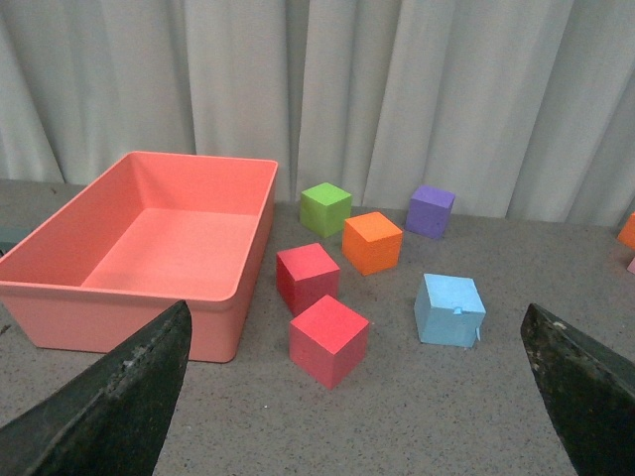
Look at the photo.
left or right from the gripper to the blue block at (448, 306) = right
lens-to-blue block at (448, 306) distance (cm) = 43.0
